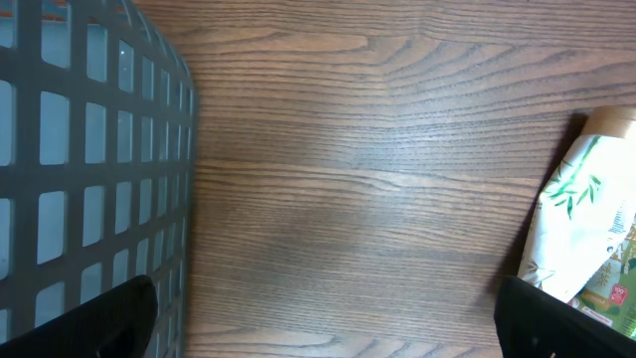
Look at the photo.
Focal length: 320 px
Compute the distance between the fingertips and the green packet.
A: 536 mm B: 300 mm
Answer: B
